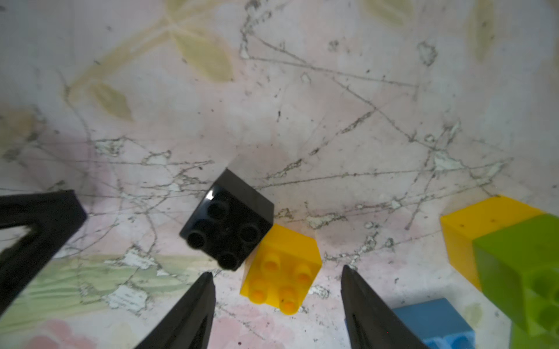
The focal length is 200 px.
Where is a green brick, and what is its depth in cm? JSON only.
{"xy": [507, 267], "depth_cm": 7.5}
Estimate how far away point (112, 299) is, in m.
0.123
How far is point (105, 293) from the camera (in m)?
0.122
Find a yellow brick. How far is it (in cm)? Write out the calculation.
Pixel: (286, 264)
Edges: (253, 258), (312, 282)
Size in pixels = sqrt((312 - 253)^2 + (282 - 258)^2) = 64 px
Physical size ≈ 2.9 cm
Depth = focal length * physical size / size in pixels = 200 * 2.9 / 64 = 9.1 cm
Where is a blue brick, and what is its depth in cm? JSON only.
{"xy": [431, 319], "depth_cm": 11.2}
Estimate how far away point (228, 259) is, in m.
0.087
